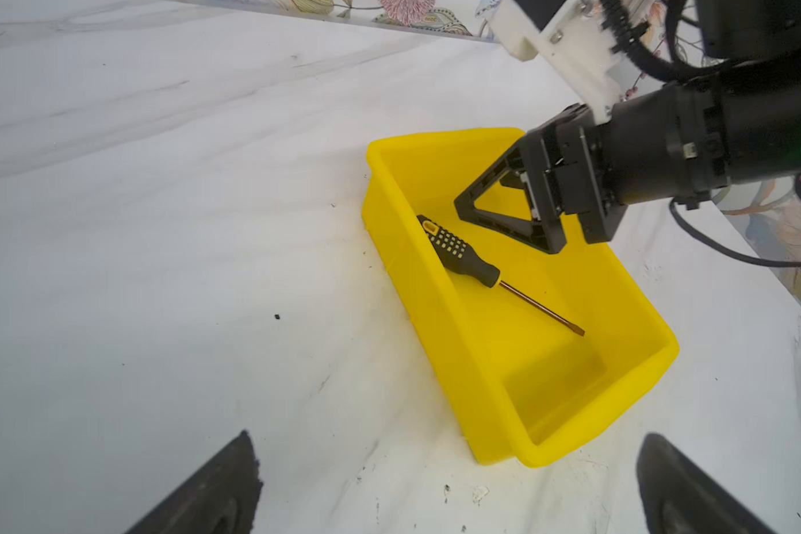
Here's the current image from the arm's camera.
Input: Give the along-axis distance from the fingertip plane to the screwdriver.
a: 42.8 centimetres
b: 22.0 centimetres
Output: b
Input: Sideways, where's the screwdriver compared to the fingertips?
Output: 0.5 centimetres right
